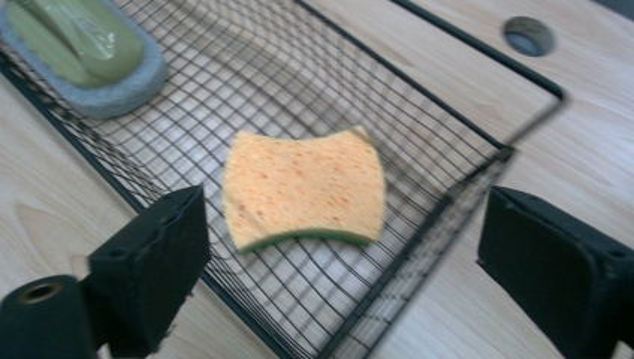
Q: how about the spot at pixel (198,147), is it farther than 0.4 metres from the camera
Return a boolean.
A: False
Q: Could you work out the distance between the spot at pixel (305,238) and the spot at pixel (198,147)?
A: 0.105 metres.
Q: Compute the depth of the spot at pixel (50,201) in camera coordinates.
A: 0.221 metres.
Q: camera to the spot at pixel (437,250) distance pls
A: 0.216 metres.
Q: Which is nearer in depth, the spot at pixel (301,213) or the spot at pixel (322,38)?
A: The spot at pixel (301,213).
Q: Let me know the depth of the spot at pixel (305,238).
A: 0.215 metres.
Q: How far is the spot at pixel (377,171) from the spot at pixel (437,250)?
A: 0.068 metres.
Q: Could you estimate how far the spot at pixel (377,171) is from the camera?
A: 0.207 metres.
